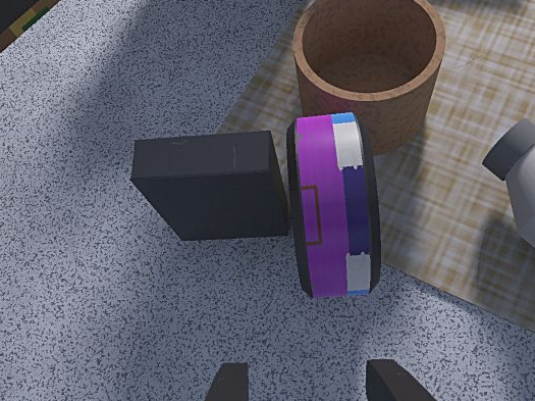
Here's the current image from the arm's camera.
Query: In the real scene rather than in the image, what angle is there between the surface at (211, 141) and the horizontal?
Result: 0 degrees
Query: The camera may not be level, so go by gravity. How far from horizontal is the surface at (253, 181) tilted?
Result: 90 degrees
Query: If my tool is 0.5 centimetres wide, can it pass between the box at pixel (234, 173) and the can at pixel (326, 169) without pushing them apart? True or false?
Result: true
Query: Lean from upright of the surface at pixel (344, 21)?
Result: 1 degree
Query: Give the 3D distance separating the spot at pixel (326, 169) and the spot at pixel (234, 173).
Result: 4.0 centimetres
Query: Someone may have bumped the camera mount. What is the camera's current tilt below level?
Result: 64 degrees
